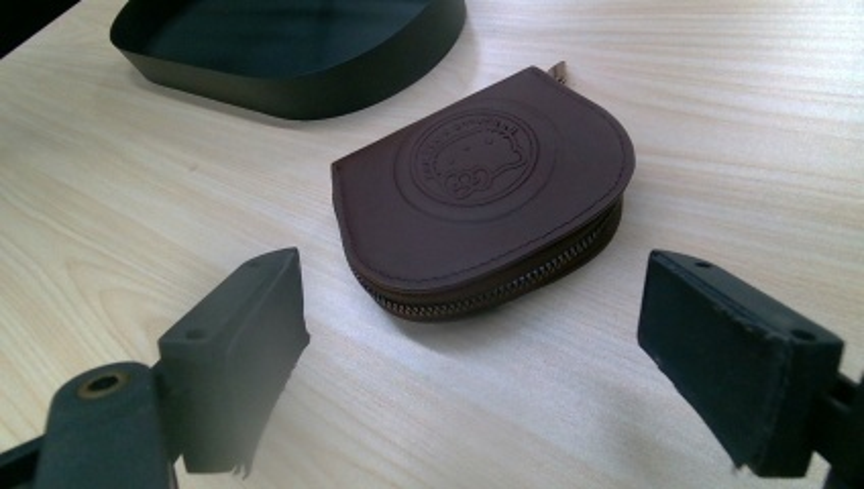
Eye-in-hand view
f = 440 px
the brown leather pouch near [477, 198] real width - 104 millimetres
